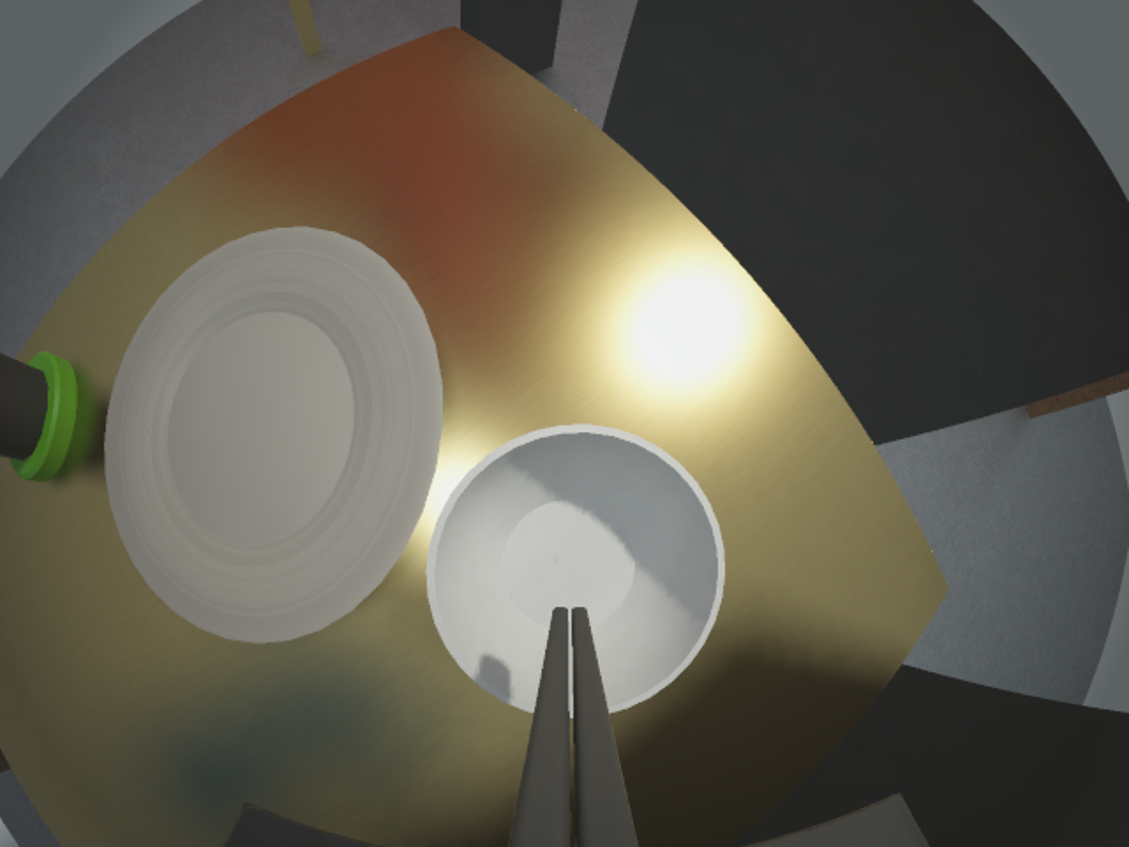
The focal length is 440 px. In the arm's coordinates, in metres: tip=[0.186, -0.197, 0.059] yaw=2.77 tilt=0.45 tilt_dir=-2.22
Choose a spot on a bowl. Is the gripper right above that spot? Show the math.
Bowl: at (570, 551)
Where the gripper would land: (550, 585)
Gap right in the picture ~ 0.008 m
Gap up in the picture ~ 0.015 m
Picture right, in the arm's axes = (cos(yaw), sin(yaw)) = (cos(2.77), sin(2.77)) = (-0.932, 0.363)
Picture up, in the arm's axes = (-sin(yaw), cos(yaw)) = (-0.363, -0.932)
Move = gap right * picture right + gap up * picture up = 0.008 * (-0.932, 0.363) + 0.015 * (-0.363, -0.932) = (-0.013, -0.011) m
Target = tip + move = (0.186, -0.197) + (-0.013, -0.011) = (0.173, -0.208) m
Distance to move = sqrt((-0.013)**2 + (-0.011)**2) = 0.017 m
Lined up (within 0.02 m)? 0.017 < 0.02, so yes
